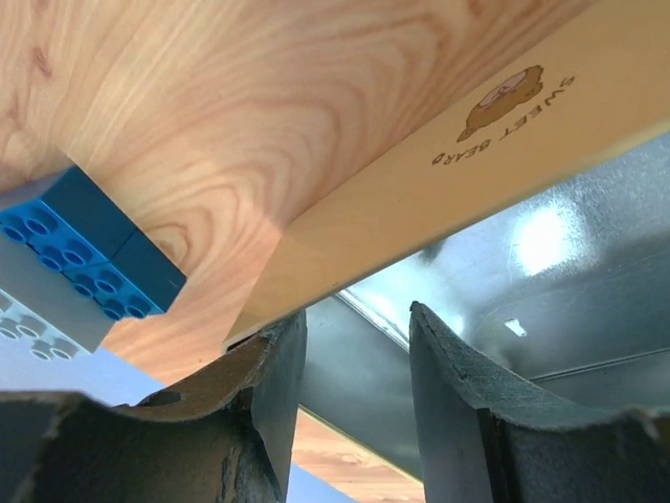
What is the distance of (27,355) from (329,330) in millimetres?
216

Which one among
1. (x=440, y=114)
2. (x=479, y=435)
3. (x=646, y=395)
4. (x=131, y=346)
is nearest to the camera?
(x=479, y=435)

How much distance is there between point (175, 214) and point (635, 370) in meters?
0.18

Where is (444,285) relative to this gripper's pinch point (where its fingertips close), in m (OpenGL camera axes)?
(0.032, 0.007, -0.013)

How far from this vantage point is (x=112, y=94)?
14.0 cm

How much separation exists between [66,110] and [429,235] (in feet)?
0.42

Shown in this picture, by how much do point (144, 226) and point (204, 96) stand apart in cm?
7.4

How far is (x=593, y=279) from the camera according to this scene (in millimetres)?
141

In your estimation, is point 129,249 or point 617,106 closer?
point 617,106

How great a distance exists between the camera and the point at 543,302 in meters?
0.15

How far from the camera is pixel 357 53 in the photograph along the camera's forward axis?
0.11m

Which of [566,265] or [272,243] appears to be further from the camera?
[272,243]

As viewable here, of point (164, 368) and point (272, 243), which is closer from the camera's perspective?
point (272, 243)

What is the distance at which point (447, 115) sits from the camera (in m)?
0.11

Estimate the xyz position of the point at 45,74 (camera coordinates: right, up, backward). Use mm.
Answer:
(-88, 54, -142)

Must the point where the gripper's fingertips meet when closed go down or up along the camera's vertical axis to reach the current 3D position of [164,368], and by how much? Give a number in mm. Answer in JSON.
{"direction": "down", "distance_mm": 55}

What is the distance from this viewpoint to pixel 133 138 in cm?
15.1

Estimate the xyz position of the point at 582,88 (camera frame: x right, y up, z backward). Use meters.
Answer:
(0.044, 0.029, -0.078)

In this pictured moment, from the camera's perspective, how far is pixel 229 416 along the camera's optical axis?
63 millimetres

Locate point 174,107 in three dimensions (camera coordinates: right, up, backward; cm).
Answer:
(-4.7, 4.3, -13.7)

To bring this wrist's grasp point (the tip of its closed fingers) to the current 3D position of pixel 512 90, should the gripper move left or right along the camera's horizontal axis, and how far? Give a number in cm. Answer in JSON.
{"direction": "right", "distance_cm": 3.0}

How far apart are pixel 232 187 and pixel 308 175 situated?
2.9cm

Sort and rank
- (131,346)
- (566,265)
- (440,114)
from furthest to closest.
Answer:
(131,346) → (566,265) → (440,114)

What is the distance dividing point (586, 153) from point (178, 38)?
4.05 inches

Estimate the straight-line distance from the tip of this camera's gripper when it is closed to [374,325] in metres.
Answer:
0.04

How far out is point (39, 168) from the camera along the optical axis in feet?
0.58

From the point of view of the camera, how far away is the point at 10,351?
279 millimetres
